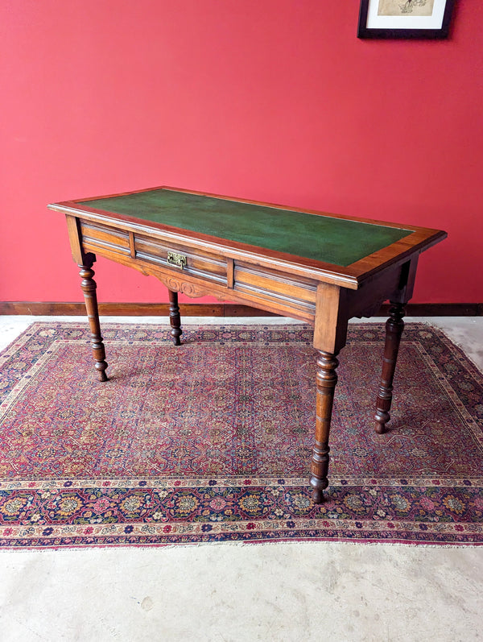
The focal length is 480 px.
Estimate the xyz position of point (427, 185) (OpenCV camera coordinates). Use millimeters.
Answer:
(1286, -934, 3293)

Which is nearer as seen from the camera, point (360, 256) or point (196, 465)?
point (360, 256)

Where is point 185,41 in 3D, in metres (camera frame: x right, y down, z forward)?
(-0.36, -1.77, 3.03)

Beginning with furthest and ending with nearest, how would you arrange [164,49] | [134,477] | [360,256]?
[164,49] > [134,477] > [360,256]

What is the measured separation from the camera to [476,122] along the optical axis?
315cm

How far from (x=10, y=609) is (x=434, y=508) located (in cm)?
155

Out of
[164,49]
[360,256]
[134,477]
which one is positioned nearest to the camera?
[360,256]

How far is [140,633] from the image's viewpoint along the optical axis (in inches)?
57.0

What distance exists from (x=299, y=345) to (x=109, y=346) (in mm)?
1258

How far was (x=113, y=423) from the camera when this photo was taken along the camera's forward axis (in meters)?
2.40

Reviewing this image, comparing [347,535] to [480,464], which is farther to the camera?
[480,464]

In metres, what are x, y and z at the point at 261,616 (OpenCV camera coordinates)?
(0.06, 0.93, 1.50)

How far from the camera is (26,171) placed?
3301mm

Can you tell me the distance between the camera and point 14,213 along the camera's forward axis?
11.2 feet

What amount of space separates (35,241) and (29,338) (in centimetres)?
73

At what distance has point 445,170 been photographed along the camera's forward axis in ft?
10.7

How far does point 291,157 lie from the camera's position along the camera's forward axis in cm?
325

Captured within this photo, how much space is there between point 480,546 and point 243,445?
1029 mm

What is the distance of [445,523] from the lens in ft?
5.97

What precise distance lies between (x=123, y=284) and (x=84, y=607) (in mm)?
2400

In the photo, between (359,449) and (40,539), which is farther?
(359,449)

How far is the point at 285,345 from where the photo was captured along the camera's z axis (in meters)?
3.17

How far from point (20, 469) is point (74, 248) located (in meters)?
1.12
